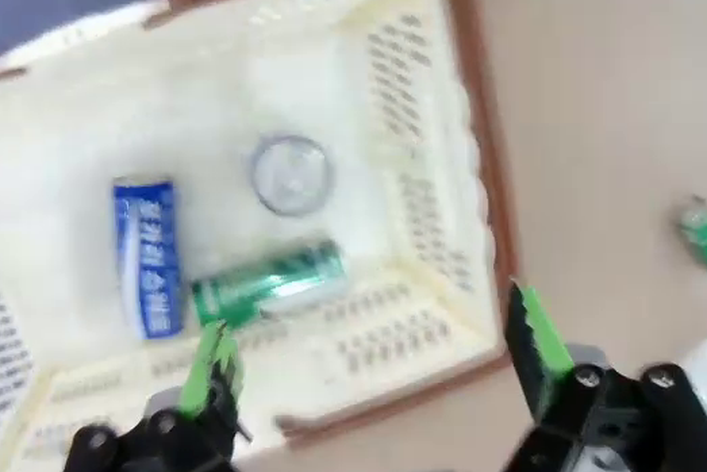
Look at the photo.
Question: Check whether the width of the green can at (268, 281) is under 3.4 cm.
Answer: no

Question: In three-dimensional space, how far apart are the blue can at (148, 273) and the green can at (268, 281)? Answer in cm. Digits only.
Answer: 9.9

Question: So how long's the green can at (268, 281)? Answer in cm. Digits only.
Answer: 12.7

